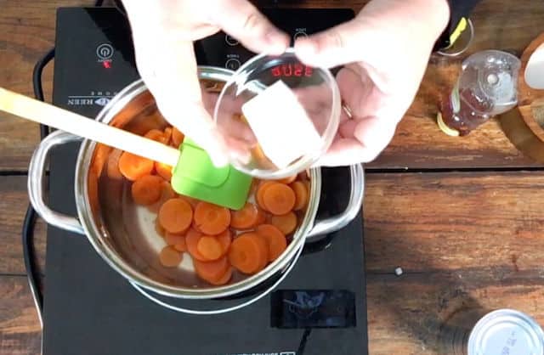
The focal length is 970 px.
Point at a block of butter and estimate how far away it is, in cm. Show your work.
Position in the image: (281, 125)
Opposite edges: (261, 92), (301, 156)
Apparent span = √((301 - 261)² + (156 - 92)²) = 75 px
True span ≈ 5.5 cm
Depth = focal length · true span / apparent span = 970 · 5.5 / 75 = 71.1 cm
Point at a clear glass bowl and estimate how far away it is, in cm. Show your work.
Position in the image: (278, 115)
Opposite edges: (234, 166), (320, 69)
Apparent span = √((320 - 234)² + (166 - 69)²) = 130 px
True span ≈ 9.7 cm
Depth = focal length · true span / apparent span = 970 · 9.7 / 130 = 72.4 cm
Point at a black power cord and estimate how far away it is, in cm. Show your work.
Position in the image: (29, 211)
Opposite edges: (42, 325), (49, 50)
Apparent span = √((49 - 42)² + (325 - 50)²) = 275 px
True span ≈ 22.9 cm
Depth = focal length · true span / apparent span = 970 · 22.9 / 275 = 80.8 cm
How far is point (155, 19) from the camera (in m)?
0.641
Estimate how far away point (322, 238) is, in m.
0.784
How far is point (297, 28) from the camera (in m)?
0.822
